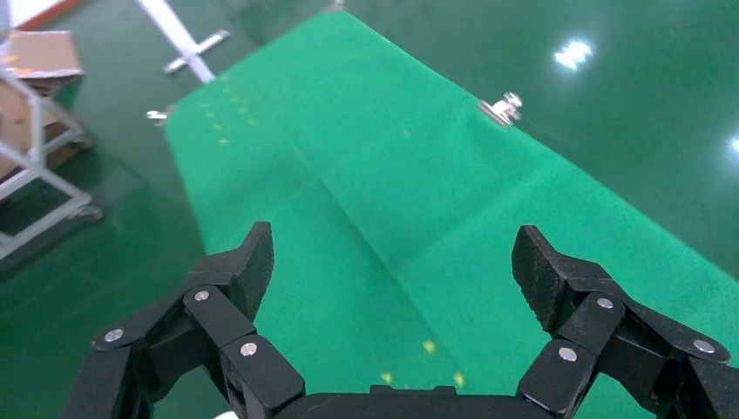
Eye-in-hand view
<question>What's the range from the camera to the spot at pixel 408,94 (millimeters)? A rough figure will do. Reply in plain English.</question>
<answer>It's about 827 millimetres away.</answer>
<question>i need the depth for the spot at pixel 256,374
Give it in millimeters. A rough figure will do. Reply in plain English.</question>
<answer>It's roughly 76 millimetres from the lens.</answer>
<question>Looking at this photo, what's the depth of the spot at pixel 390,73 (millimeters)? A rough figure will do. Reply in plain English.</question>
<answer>881 millimetres from the camera.</answer>
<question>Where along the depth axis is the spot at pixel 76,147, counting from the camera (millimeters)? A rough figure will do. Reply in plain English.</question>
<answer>2525 millimetres from the camera.</answer>
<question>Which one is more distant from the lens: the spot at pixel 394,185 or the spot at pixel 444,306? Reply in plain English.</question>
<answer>The spot at pixel 394,185 is farther.</answer>
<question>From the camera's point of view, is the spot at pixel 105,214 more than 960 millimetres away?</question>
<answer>yes</answer>
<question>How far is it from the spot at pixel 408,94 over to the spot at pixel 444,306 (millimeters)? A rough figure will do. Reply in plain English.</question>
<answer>roughly 474 millimetres</answer>
